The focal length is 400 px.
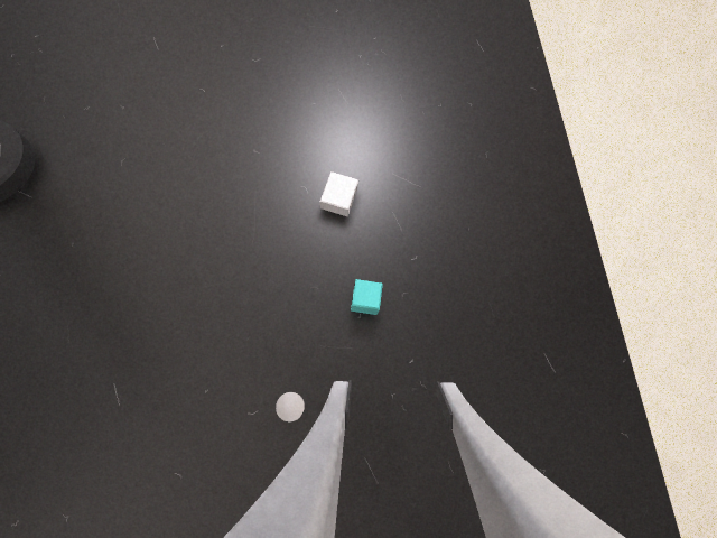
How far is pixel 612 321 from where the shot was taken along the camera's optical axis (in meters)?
0.392

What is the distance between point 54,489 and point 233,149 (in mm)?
336

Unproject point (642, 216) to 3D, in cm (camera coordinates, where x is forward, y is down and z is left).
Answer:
(142.3, -18.6, -101.4)

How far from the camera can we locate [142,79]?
1.453 ft

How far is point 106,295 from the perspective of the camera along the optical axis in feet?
1.194

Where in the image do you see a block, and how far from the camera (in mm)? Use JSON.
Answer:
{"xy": [338, 194], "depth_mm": 394}

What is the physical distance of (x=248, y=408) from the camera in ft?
1.122

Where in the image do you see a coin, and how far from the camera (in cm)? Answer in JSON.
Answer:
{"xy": [289, 407], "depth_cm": 34.3}

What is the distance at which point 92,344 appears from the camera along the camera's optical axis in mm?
349

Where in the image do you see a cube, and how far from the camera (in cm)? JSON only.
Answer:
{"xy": [366, 297], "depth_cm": 35.6}

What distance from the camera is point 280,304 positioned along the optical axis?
14.69 inches

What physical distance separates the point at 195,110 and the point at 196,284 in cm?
19.9

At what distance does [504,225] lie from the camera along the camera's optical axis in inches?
16.42

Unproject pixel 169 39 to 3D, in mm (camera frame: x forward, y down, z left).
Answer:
(463, -266, 219)

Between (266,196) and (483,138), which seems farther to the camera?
(483,138)

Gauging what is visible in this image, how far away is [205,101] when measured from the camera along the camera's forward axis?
0.439 m

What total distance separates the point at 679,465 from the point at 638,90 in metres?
1.387

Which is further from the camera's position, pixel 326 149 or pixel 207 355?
pixel 326 149

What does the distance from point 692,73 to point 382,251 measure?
6.672 feet

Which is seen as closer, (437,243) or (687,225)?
(437,243)
